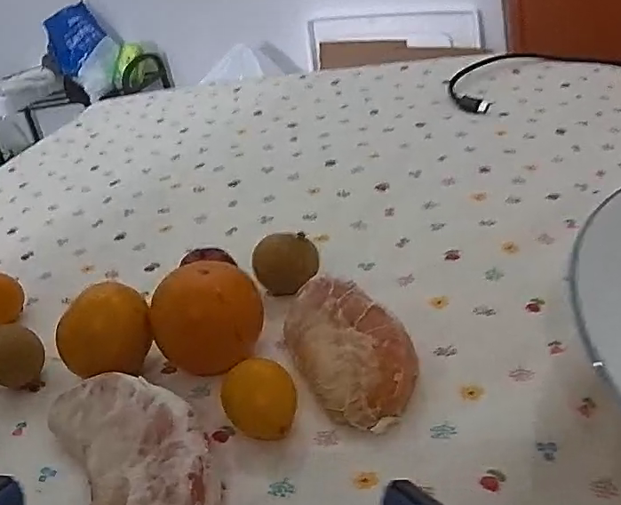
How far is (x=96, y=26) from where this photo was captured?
6.216ft

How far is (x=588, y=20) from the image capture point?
53.2 centimetres

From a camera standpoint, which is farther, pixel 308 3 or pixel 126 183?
pixel 308 3

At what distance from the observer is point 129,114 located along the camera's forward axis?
22.04 inches

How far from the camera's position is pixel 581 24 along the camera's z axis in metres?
0.529

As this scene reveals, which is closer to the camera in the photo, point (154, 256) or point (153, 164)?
point (154, 256)

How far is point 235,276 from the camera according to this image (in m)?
0.237

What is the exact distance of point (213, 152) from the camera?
43.4cm

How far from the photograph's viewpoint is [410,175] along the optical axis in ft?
1.167

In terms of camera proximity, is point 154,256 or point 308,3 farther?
point 308,3

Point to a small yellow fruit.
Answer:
[258,396]

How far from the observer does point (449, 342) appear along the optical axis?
9.24 inches

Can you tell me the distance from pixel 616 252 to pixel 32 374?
0.225 m

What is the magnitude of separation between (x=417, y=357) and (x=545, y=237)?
10.4 cm

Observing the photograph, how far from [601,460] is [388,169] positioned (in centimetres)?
21.8

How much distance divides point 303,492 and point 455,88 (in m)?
0.360

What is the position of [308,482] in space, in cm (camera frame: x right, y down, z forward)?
(0.1, 6.8, 19.0)

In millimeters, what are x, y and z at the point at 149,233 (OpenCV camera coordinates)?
(-86, -11, 350)
